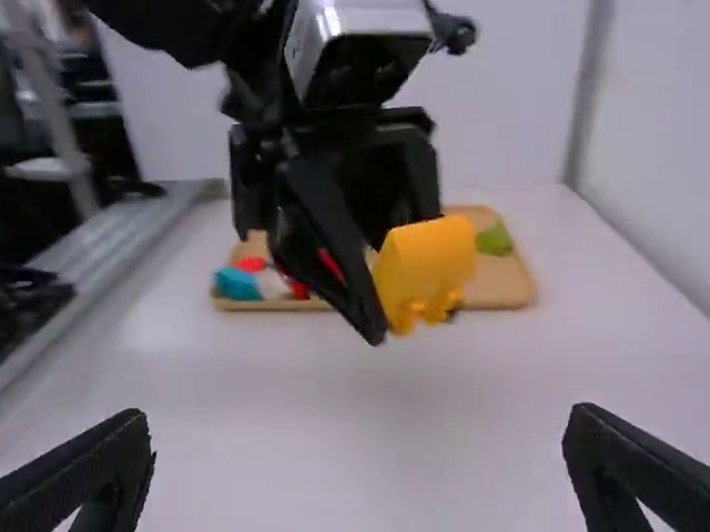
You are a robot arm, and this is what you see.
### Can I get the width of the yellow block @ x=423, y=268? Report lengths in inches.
My estimate is 1.4 inches.

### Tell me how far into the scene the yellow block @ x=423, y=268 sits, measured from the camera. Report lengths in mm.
Its depth is about 149 millimeters.

